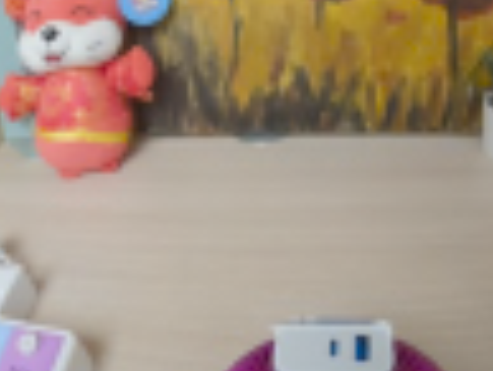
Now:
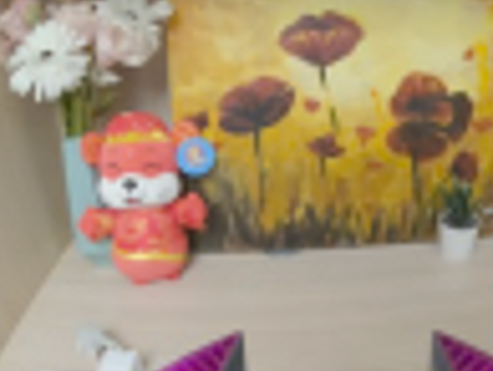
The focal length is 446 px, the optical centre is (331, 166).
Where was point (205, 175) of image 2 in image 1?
[158, 24]
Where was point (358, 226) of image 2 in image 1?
[368, 103]
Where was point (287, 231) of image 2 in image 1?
[267, 105]
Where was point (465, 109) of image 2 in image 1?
out of view
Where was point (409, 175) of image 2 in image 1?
[443, 34]
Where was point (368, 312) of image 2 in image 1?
[375, 225]
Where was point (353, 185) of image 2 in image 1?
[363, 43]
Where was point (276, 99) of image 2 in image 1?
out of view
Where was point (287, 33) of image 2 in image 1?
out of view
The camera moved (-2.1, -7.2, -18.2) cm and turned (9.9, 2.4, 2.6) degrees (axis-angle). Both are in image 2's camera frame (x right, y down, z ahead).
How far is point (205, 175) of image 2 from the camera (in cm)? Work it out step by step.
Match in image 1: (158, 24)
Lens distortion: too large to triangulate
Estimated depth ≈ 60.7 cm
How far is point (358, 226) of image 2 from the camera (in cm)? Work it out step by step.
Match in image 1: (368, 103)
Lens distortion: small
With the camera's turn undone = (368, 103) rotated by (-9.9, -2.4, -2.6) degrees = (348, 179)
Shift in y = 179 - 226 = -47 px
Pixels from centre = 179 - 166 = 13 px
Depth = (focal length × move down - pixels from centre × move ahead) / shift = (446 × (-7.2) - 13 × (-18.2)) / (-47) = (-3211.2 - (-236.6)) / (-47) = -2974.6 / (-47) = 63.3 cm
